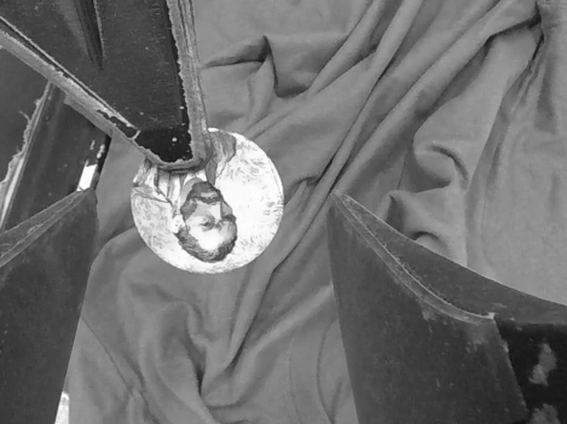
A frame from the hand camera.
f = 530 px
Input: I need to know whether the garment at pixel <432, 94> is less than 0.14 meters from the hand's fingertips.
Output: no
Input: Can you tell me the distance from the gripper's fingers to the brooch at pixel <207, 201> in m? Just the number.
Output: 0.002
